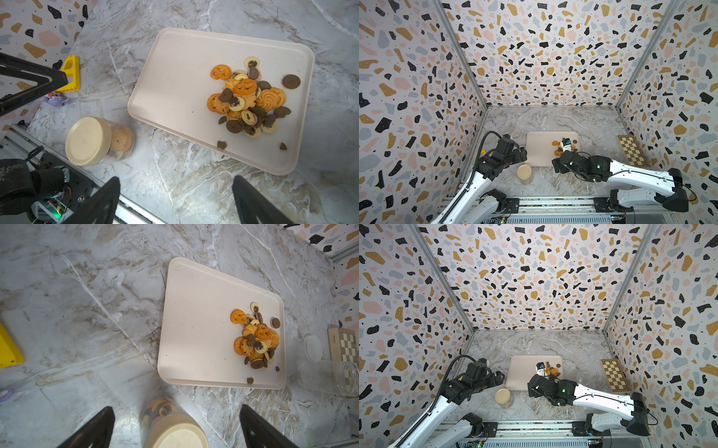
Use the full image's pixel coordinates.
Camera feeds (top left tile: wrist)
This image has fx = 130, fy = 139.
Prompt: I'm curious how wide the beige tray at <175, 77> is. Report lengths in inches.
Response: 10.6

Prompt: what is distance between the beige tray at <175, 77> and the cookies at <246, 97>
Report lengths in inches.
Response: 7.0

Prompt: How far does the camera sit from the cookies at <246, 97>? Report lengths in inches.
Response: 10.0

